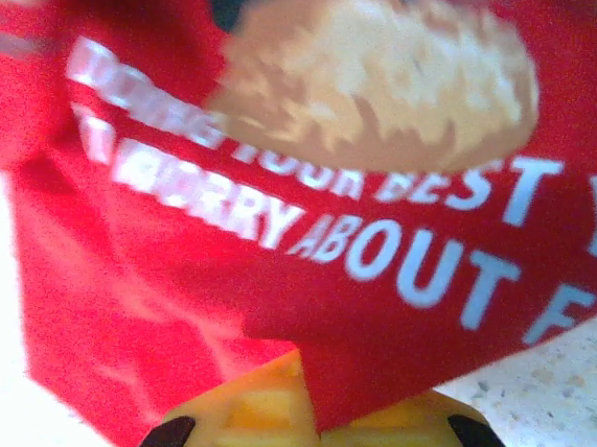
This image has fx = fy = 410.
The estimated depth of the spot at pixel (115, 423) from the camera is 15.3 cm.
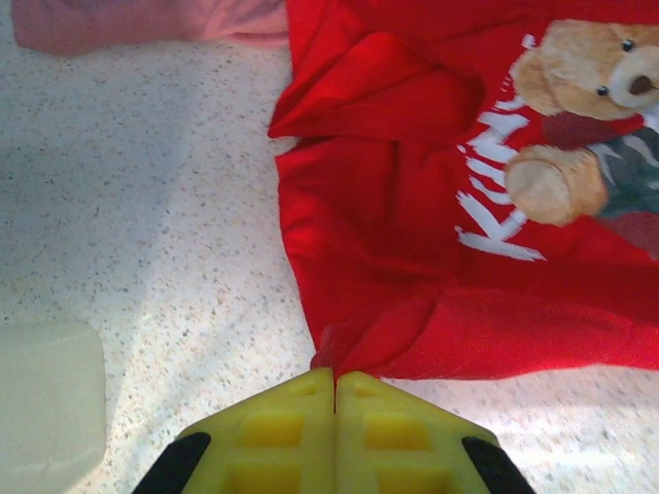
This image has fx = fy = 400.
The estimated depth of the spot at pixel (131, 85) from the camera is 31.9 cm.
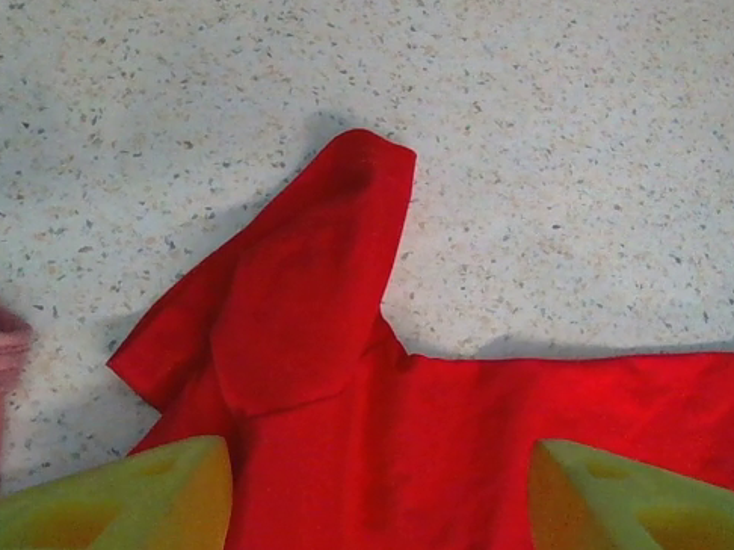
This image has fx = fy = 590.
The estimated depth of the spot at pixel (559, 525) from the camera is 8.0 cm.
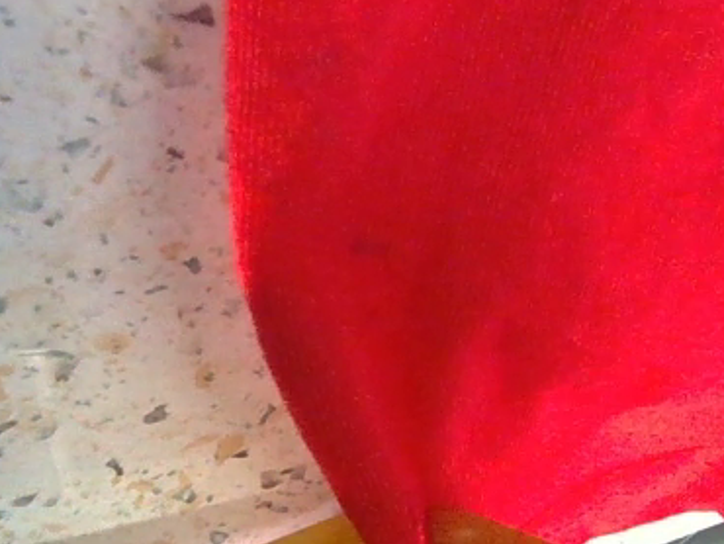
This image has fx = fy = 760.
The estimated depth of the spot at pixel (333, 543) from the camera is 8.0 cm.
